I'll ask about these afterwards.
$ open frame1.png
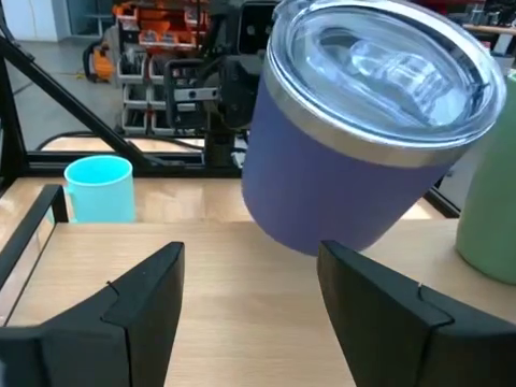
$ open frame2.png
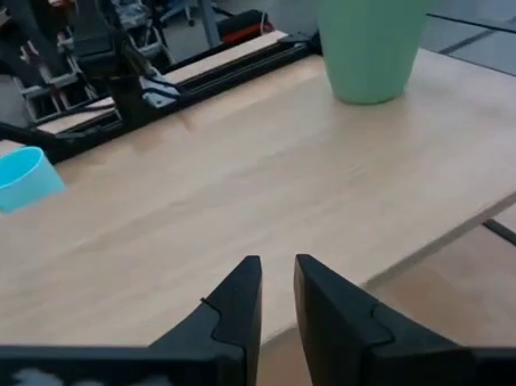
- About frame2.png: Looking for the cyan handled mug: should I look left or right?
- left
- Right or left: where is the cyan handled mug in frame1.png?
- left
